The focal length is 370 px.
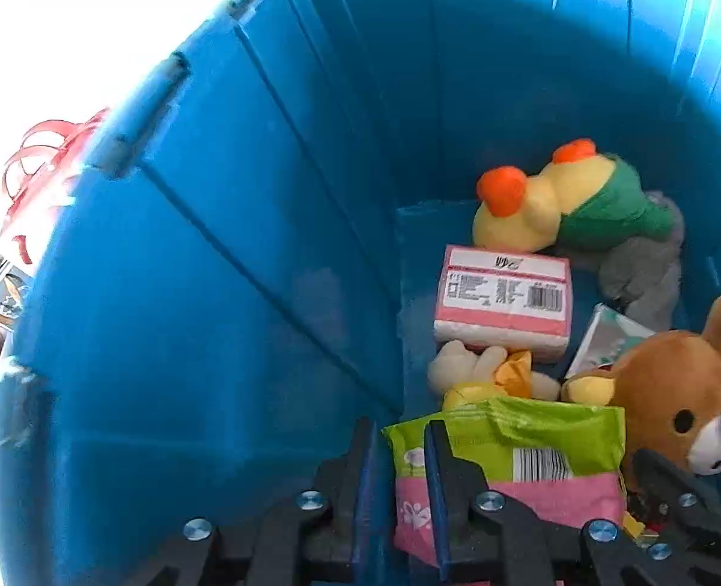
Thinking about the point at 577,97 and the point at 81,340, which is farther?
the point at 577,97

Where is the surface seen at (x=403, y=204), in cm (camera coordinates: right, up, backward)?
(4.3, 9.2, -37.4)

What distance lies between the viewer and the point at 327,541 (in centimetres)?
6.6

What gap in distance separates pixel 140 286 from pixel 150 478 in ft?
0.162

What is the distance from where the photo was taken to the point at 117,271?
79 mm

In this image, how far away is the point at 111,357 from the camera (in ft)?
0.241

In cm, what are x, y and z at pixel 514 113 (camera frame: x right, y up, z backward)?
(12.6, 15.9, -27.3)

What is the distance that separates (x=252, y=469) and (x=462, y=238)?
0.979 ft

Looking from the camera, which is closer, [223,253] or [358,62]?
[223,253]

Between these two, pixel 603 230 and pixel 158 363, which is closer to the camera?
pixel 158 363

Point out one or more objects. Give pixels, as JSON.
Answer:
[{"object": "blue bin", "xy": [278, 231]}, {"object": "brown teddy bear", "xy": [699, 375]}, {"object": "green-and-pink packet", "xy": [524, 471]}]

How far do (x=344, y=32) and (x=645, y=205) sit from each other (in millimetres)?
278

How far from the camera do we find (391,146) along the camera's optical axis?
0.316m

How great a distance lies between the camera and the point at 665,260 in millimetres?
250

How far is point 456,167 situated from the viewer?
0.332m

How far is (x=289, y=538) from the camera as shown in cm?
6.3

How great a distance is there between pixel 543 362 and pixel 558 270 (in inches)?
3.04

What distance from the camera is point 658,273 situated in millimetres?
253
